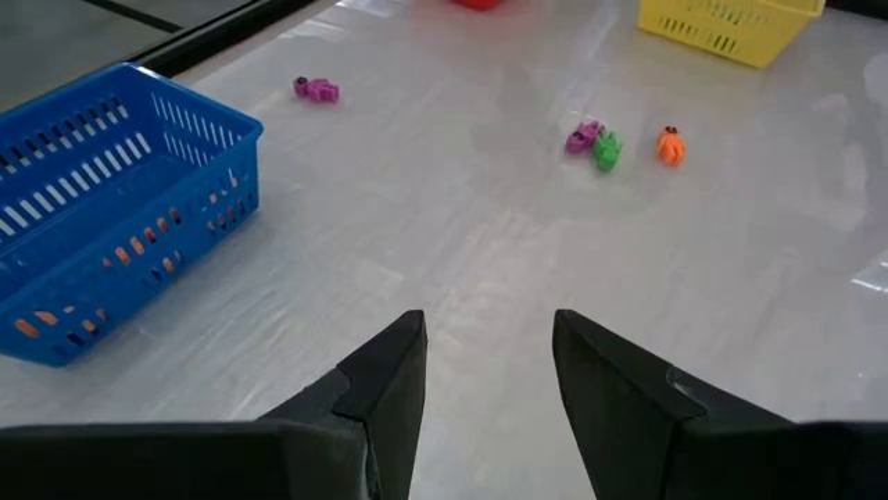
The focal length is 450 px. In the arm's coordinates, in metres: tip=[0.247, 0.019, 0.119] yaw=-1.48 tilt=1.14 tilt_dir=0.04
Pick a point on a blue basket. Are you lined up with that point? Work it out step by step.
Blue basket: at (131, 186)
Where the gripper would land if it went straight down: (445, 480)
Offset right in the image ≈ -0.184 m
Offset up in the image ≈ 0.142 m
Image right, in the arm's axes = (cos(yaw), sin(yaw)) = (cos(-1.48), sin(-1.48)) = (0.091, -0.996)
Image up, in the arm's axes = (-sin(yaw), cos(yaw)) = (0.996, 0.091)
Move = offset right × image right + offset up × image up = -0.184 × (0.091, -0.996) + 0.142 × (0.996, 0.091) = (0.125, 0.196) m
New position = tip + move = (0.247, 0.019) + (0.125, 0.196) = (0.372, 0.215) m
Length of the move = √(0.125² + 0.196²) = 0.232 m
Lined up (within 0.02 m)? 0.232 ≥ 0.02, so no
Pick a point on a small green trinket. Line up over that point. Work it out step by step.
Small green trinket: at (608, 146)
Where the gripper would land if it went straight down: (445, 480)
Offset right in the image ≈ 0.105 m
Offset up in the image ≈ 0.205 m
Image right, in the arm's axes = (cos(yaw), sin(yaw)) = (cos(-1.48), sin(-1.48)) = (0.091, -0.996)
Image up, in the arm's axes = (-sin(yaw), cos(yaw)) = (0.996, 0.091)
Move = offset right × image right + offset up × image up = 0.105 × (0.091, -0.996) + 0.205 × (0.996, 0.091) = (0.214, -0.086) m
New position = tip + move = (0.247, 0.019) + (0.214, -0.086) = (0.461, -0.067) m
Length of the move = √(0.214² + (-0.086)²) = 0.231 m
Lined up already (within 0.02 m)? 0.231 ≥ 0.02, so no
